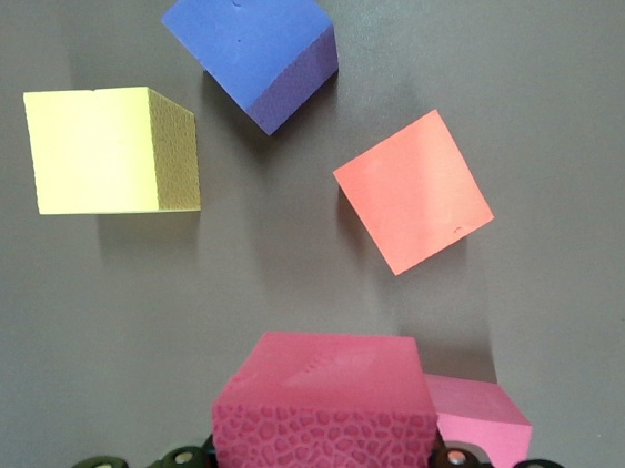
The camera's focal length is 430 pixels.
Prompt: Vertical direction only, in the image: which way is the yellow block seen at column 114, row 150 from the blue-purple block seen at column 268, row 50, up or down?
Response: down

Prompt: Is the 3 centimetres opening of the gripper wide enough for the orange block seen at column 415, row 196? Write 1 for yes and 0 for no.
Response: 0

Prompt: Keeping the blue-purple block seen at column 268, row 50 where it is, which way must the orange block seen at column 415, row 196 be moved to reach it, right or left?
Response: left

Prompt: Which way, left or right, should the yellow block seen at column 114, row 150 be dragged across the image to reach the orange block seen at column 415, row 196?
Response: right

Prompt: Using the orange block seen at column 415, row 196 as the anchor, which vertical direction in the image is the blue-purple block seen at column 268, row 50? Answer up or down.
Response: up

